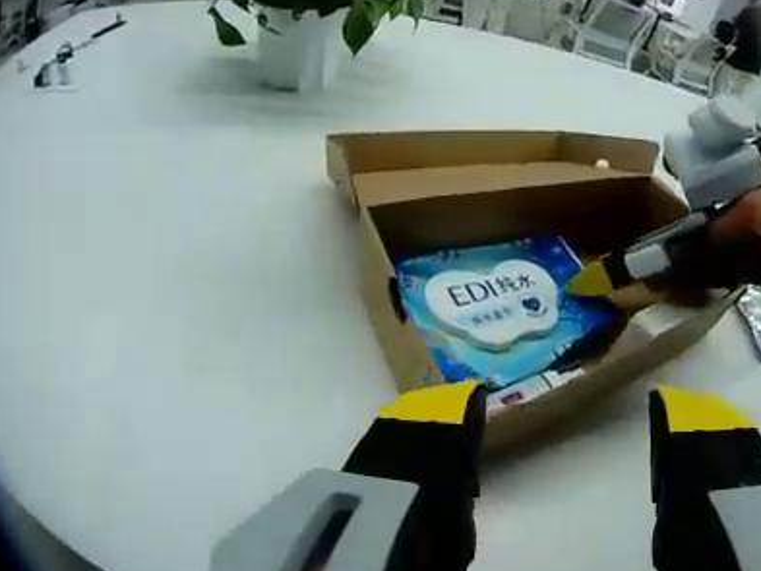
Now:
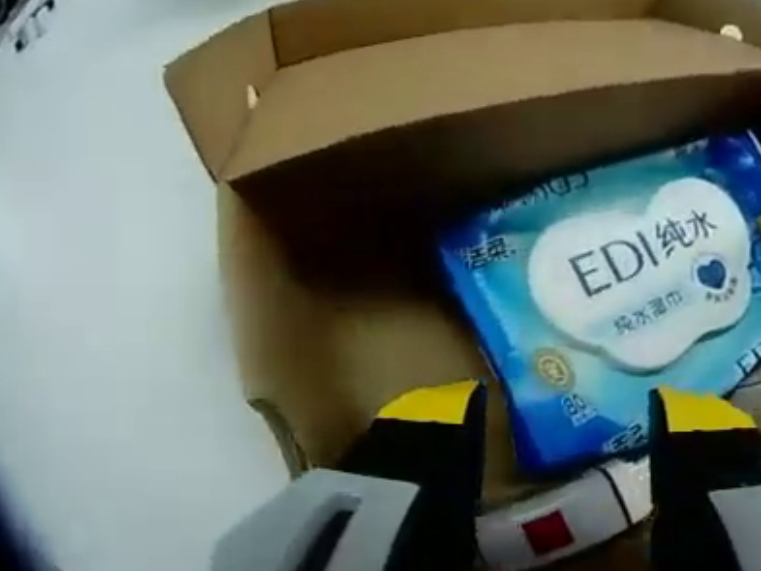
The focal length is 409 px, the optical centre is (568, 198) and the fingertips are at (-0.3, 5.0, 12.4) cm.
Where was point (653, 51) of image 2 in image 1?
[554, 173]
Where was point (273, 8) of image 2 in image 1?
[331, 136]
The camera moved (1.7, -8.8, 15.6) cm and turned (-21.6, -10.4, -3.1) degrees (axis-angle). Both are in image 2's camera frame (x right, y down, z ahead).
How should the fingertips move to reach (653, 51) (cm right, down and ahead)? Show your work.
In image 1: (554, 173)
Lens distortion: too large to triangulate
Depth ≈ 19.3 cm
Right of the camera ≈ 4.3 cm
Down from the camera ≈ -7.4 cm
Offset = (right, down, depth) - fingertips = (4.3, -7.4, 19.3) - (-0.3, 5.0, 12.4) = (4.6, -12.4, 6.9) cm
Would closing now pinch that exact spot? no
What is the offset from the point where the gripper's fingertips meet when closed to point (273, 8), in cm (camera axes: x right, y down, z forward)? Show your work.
In image 1: (331, 136)
Lens distortion: too large to triangulate
Depth ≈ 17.0 cm
Right of the camera ≈ -17.0 cm
Down from the camera ≈ -11.0 cm
Offset = (right, down, depth) - fingertips = (-17.0, -11.0, 17.0) - (-0.3, 5.0, 12.4) = (-16.7, -16.0, 4.6) cm
Would closing now pinch that exact spot? no
